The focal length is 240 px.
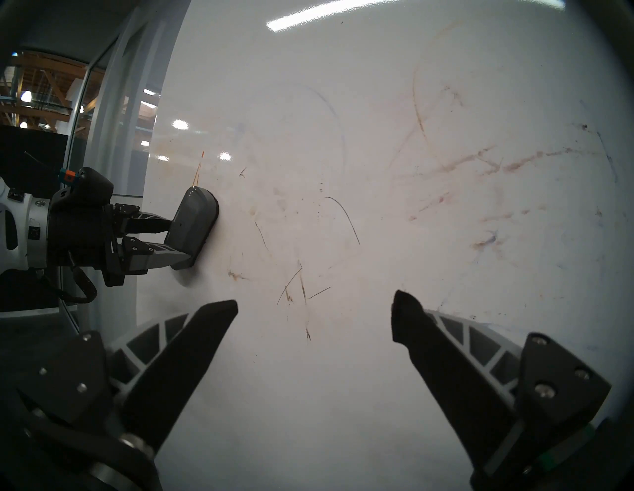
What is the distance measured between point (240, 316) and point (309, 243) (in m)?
0.138

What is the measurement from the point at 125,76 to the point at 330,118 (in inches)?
70.88

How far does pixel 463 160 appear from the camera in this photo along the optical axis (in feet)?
0.592

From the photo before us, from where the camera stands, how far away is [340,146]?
0.234 meters

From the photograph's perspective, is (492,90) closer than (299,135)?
Yes

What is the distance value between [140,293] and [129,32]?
1.853m

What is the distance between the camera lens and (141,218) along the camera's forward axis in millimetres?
312

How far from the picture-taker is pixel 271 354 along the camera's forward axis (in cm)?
27.3

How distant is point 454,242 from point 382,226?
0.060 m

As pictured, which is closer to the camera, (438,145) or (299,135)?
(438,145)

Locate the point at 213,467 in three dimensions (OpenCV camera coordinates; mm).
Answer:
(-172, 391, 336)

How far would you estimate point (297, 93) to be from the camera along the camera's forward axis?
260mm

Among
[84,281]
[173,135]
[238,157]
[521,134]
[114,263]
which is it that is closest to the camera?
[521,134]

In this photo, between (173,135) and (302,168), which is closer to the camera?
(302,168)

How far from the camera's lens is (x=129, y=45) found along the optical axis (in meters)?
1.236

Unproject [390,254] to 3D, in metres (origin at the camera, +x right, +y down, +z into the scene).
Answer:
(0.068, 0.012, 0.209)

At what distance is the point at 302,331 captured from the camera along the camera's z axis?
253 mm

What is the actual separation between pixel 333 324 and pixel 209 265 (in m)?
0.195

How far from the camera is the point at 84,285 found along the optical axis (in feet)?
0.684

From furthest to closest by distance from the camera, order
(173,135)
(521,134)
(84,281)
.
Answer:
(173,135) > (84,281) > (521,134)

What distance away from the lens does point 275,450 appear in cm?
27.1

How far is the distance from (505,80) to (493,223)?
120 millimetres

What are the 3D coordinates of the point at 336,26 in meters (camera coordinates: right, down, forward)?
(0.025, -0.238, 0.235)
